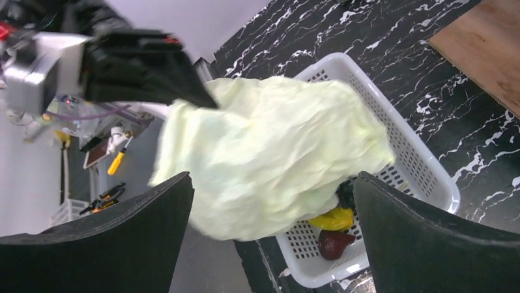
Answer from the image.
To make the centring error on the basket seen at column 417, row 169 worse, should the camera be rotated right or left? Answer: left
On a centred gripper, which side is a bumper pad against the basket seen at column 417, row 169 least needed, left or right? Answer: left
